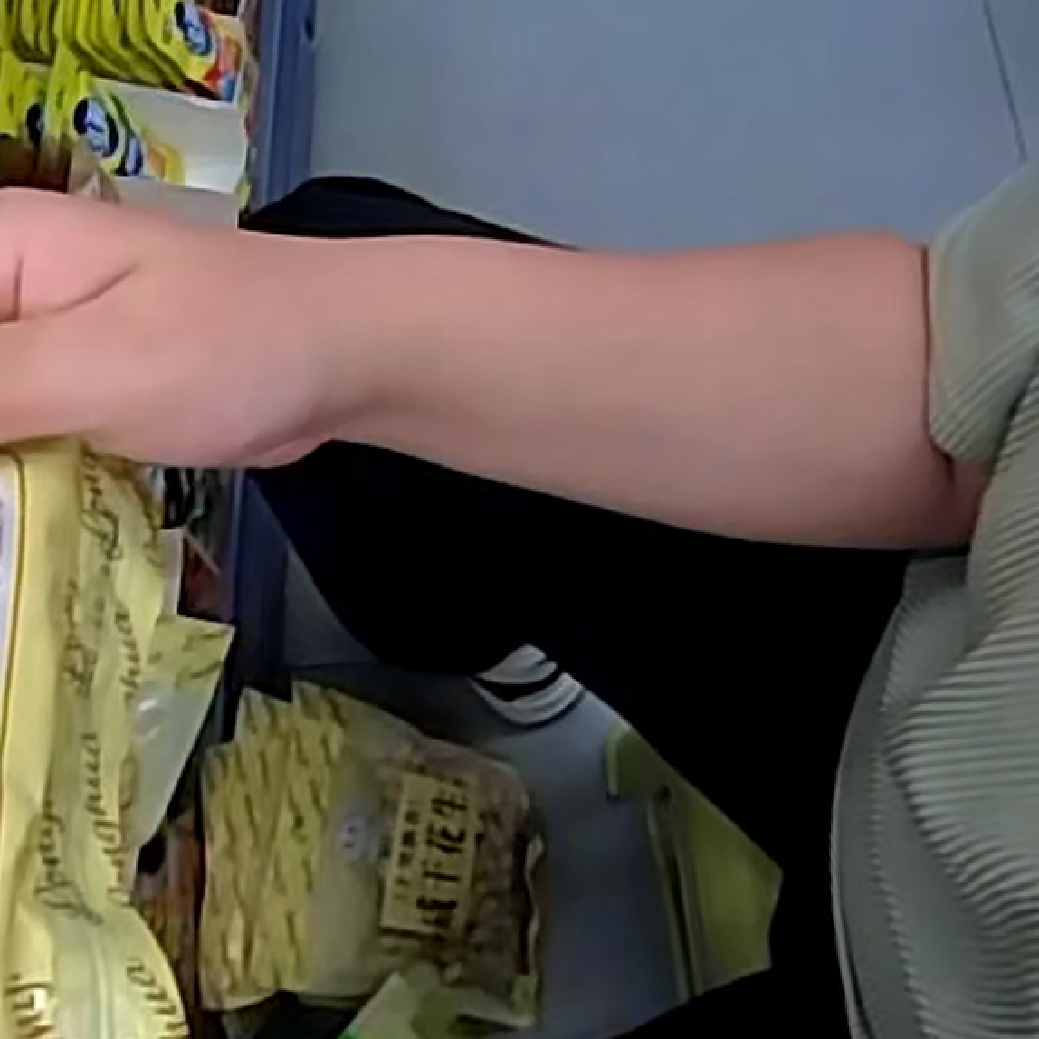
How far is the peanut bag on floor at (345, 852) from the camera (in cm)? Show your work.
Opposite edges: (321, 686), (321, 1005)
True span ~ 19.7 cm
Span in the image = 1005 - 686 = 319 px
Focal length ~ 1400 px
Distance = focal length * true span / span in the image = 1400 * 19.7 / 319 = 86.5 cm
